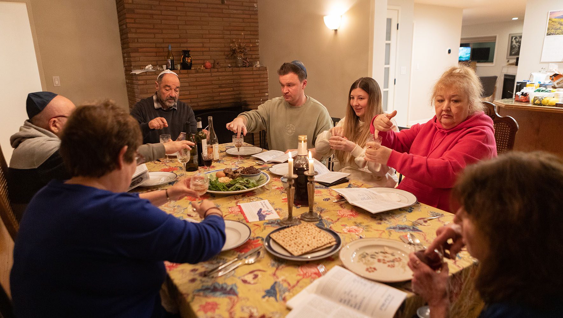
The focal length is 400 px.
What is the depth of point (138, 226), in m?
1.082
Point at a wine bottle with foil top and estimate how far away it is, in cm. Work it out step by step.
Position in the image: (301, 171)
Edges: (301, 205), (302, 134)
Apparent size = sqrt((302 - 301)**2 + (205 - 134)**2) = 71 px
True size ~ 29.8 cm
Depth = focal length * true size / apparent size = 400 * 29.8 / 71 = 167.9 cm
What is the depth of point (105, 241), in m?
1.060
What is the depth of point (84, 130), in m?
1.101
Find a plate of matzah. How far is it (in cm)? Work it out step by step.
Position in the image: (303, 242)
Edges: (264, 242), (342, 242)
Apparent size = 342 - 264 = 78 px
True size ~ 25.8 cm
Depth = focal length * true size / apparent size = 400 * 25.8 / 78 = 132.3 cm
